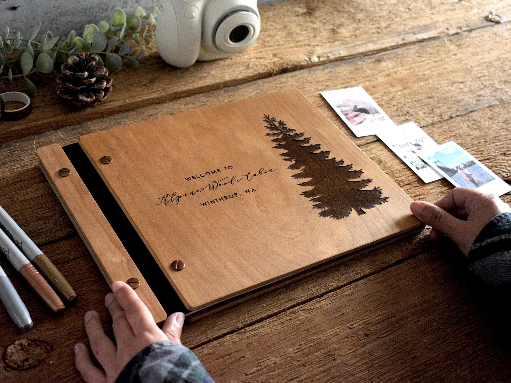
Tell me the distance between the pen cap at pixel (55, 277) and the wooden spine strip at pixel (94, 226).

Best guess: 5.1 cm.

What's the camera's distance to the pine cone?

Somewhere near 65.0 cm.

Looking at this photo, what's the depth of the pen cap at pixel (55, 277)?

It's 49.7 cm away.

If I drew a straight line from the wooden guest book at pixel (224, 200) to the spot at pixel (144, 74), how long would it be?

I'd say 23.6 cm.

